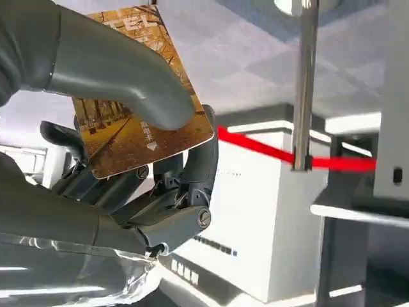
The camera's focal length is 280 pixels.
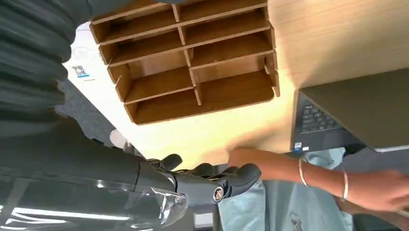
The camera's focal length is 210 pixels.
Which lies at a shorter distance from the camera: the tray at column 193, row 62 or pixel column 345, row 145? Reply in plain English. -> The tray at column 193, row 62, by the look of it.
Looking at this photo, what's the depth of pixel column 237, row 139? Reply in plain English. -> 1.8 ft, roughly.
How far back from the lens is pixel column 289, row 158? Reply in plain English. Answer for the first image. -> Somewhere near 4.0 ft.
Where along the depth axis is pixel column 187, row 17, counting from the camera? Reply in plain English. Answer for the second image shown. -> Looks like 0.8 ft.
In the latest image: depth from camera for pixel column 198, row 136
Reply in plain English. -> Close to 1.8 ft.
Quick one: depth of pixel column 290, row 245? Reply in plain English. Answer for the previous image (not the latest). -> I'd estimate 9.9 ft.
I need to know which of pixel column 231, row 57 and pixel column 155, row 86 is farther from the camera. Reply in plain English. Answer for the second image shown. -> Looks like pixel column 155, row 86.
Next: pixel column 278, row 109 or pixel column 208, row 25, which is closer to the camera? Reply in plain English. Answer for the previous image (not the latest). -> Looks like pixel column 208, row 25.
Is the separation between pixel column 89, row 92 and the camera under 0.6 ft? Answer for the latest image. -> No.
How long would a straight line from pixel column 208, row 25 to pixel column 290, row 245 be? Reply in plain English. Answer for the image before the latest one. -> Straight line: 7.8 ft.
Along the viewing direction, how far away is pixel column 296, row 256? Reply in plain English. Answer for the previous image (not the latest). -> About 10.1 ft.
